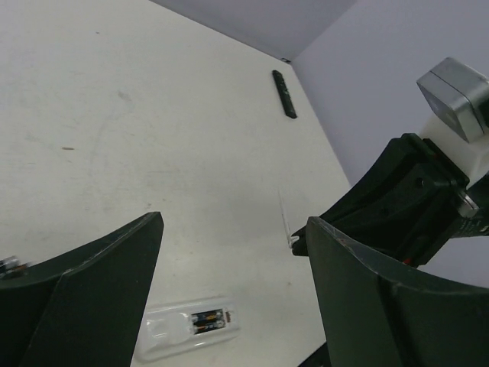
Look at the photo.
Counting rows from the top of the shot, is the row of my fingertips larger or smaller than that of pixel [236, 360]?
smaller
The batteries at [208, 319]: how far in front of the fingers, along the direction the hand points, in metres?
0.018
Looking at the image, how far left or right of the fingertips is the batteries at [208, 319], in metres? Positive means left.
0.036
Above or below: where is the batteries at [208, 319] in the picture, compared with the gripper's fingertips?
below
